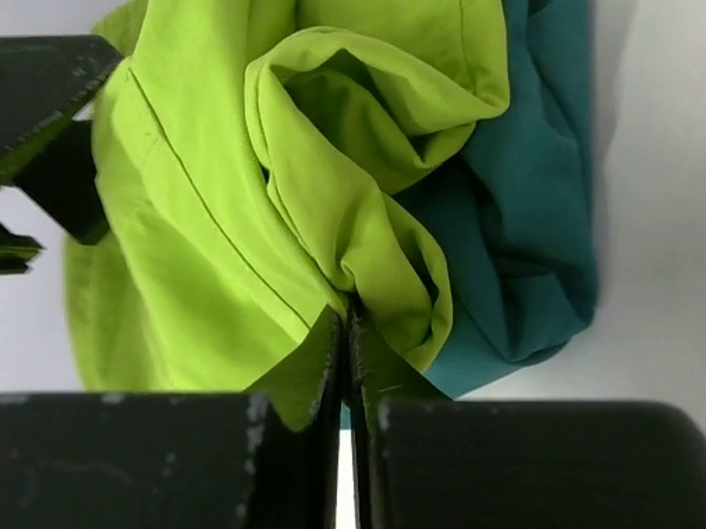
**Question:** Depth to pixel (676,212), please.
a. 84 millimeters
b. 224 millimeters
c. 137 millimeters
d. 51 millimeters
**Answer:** c

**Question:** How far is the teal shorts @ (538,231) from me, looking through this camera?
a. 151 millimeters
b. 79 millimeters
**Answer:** a

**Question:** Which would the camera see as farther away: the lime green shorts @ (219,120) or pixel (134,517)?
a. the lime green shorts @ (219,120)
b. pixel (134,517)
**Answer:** a

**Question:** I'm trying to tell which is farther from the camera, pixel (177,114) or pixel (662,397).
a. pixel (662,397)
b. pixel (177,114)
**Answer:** b

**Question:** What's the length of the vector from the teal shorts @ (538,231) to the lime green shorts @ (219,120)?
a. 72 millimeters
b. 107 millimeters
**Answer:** b

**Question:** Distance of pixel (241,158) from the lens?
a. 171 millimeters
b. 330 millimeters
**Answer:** a

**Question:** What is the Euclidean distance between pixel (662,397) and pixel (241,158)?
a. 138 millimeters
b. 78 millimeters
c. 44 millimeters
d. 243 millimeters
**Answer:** a

